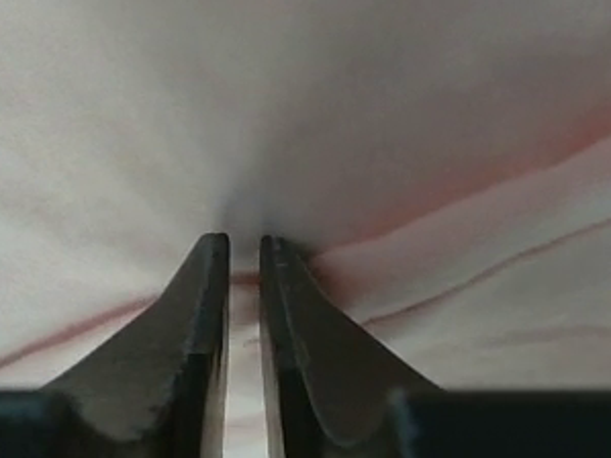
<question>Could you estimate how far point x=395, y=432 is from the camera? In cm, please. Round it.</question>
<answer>Maybe 4 cm.</answer>
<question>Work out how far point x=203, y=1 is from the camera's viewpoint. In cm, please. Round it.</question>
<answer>13 cm.</answer>
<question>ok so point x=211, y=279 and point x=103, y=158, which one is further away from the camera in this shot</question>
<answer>Point x=103, y=158 is the more distant one.</answer>
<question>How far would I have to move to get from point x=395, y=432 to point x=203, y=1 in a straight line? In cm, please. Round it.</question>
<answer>~10 cm</answer>
